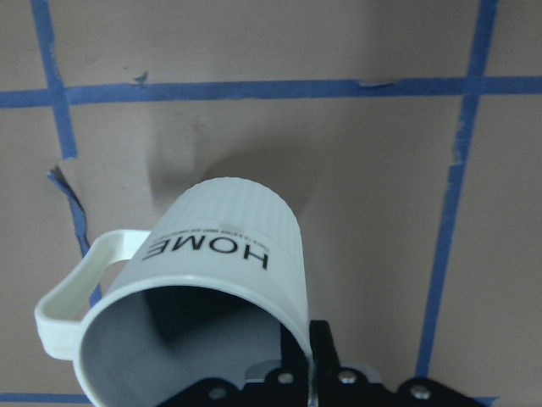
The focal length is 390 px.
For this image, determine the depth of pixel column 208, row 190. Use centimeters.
18.4 centimeters.
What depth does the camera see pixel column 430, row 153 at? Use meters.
0.238 meters.
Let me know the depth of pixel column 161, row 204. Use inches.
10.0 inches.
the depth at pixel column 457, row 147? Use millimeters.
236 millimeters.
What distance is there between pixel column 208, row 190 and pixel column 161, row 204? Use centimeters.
8.3 centimeters.
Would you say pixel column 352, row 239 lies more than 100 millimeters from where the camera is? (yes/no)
Yes.
